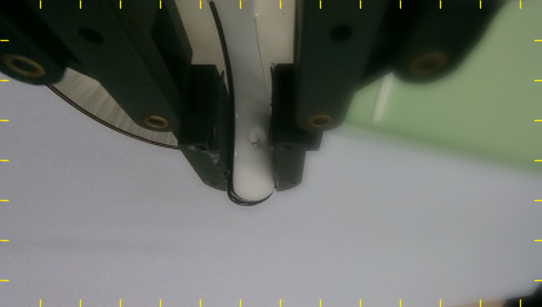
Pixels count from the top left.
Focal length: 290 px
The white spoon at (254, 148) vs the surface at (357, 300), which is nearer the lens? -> The white spoon at (254, 148) is closer to the camera.
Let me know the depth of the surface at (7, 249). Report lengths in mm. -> Close to 169 millimetres.
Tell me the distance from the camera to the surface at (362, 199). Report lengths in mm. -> Depth: 262 millimetres.
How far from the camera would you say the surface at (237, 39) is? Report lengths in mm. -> 91 millimetres, roughly.
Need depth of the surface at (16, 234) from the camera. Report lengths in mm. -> I'd estimate 167 millimetres.
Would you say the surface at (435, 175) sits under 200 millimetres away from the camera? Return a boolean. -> false
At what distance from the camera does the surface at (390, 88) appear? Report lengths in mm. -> It's 216 millimetres away.
